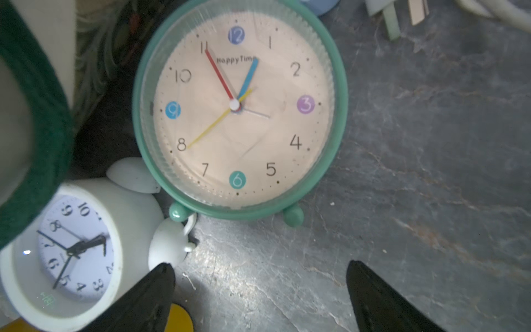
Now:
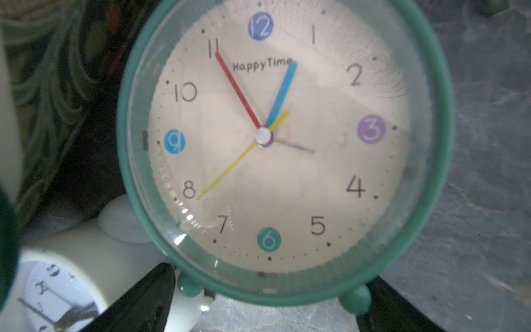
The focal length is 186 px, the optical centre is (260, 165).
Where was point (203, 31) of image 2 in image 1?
[198, 35]
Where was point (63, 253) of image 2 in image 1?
[83, 187]
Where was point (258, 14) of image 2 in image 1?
[235, 27]
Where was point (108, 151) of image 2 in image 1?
[116, 125]
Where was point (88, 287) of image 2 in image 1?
[101, 211]
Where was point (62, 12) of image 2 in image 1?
[106, 16]
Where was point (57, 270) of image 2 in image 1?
[71, 211]
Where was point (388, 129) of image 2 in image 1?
[316, 104]
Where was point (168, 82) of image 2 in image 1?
[170, 68]
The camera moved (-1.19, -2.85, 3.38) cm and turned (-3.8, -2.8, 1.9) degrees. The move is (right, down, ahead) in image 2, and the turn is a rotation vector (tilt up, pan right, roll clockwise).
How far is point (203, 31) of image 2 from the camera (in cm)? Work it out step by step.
Match in image 1: (198, 35)
Lens distortion: small, but non-square pixels can throw off triangulation
Depth ≈ 8.0 cm
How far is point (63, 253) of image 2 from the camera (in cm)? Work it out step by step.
Match in image 1: (83, 187)
Lens distortion: small, but non-square pixels can throw off triangulation
Depth ≈ 8.3 cm
